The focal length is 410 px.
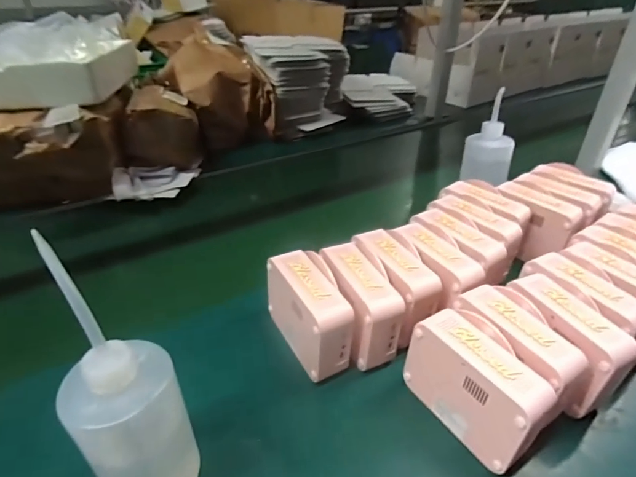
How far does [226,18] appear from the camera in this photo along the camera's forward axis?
1.69 m

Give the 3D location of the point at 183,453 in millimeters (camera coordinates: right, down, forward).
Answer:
(-110, 177, 336)

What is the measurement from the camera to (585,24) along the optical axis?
146.6 centimetres

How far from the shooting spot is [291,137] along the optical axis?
39.40 inches

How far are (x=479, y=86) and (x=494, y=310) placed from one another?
39.38 inches

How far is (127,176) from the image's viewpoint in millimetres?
766

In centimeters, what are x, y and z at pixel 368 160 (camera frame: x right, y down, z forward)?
(14.0, -21.7, 113.0)

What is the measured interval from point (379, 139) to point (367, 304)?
0.80 metres

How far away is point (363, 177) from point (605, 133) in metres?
0.54

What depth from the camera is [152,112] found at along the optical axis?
2.552 feet

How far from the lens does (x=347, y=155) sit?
1.11m

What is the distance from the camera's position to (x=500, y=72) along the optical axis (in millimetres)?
1242

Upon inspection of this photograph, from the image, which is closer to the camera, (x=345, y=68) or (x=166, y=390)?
(x=166, y=390)

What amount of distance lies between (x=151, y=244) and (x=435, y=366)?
578mm

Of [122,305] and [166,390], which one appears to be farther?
[122,305]

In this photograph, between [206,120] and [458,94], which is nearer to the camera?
[206,120]

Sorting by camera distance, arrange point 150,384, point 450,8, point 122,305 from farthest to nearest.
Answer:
point 450,8 → point 122,305 → point 150,384

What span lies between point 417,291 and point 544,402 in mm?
152

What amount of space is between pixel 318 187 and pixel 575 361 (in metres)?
0.79

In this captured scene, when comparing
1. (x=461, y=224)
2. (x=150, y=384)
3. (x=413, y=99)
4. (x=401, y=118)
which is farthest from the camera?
(x=413, y=99)

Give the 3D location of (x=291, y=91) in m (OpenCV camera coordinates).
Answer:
(-0.062, -0.350, 0.976)

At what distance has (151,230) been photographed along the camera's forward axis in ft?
2.51

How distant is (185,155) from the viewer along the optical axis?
2.777 feet
